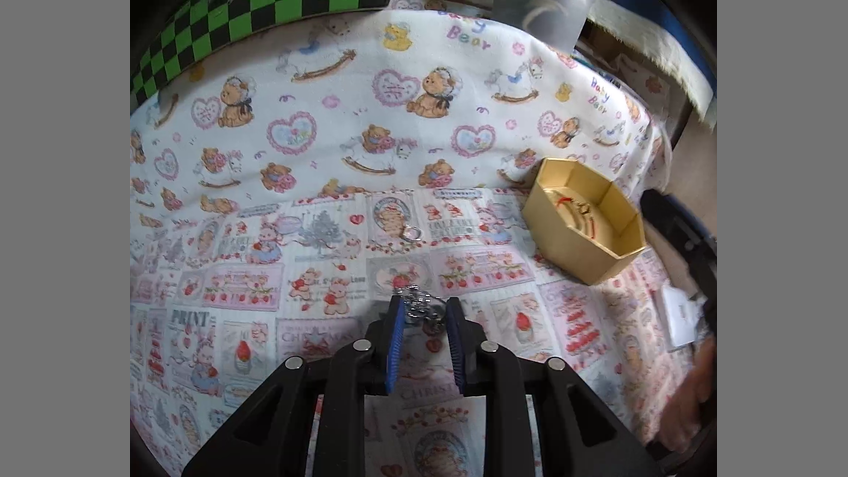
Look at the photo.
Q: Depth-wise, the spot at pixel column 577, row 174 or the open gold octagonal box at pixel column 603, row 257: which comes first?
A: The open gold octagonal box at pixel column 603, row 257 is in front.
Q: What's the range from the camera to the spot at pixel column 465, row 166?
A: That's 17.8 cm.
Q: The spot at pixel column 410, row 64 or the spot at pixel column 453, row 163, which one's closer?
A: I'd say the spot at pixel column 410, row 64.
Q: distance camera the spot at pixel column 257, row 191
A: Its depth is about 14.6 cm.
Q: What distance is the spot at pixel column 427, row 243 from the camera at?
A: The depth is 15.6 cm.
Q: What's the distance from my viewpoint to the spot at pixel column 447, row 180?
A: Close to 18.9 cm.
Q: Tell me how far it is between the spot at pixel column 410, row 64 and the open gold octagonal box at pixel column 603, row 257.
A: It's about 17.9 cm.
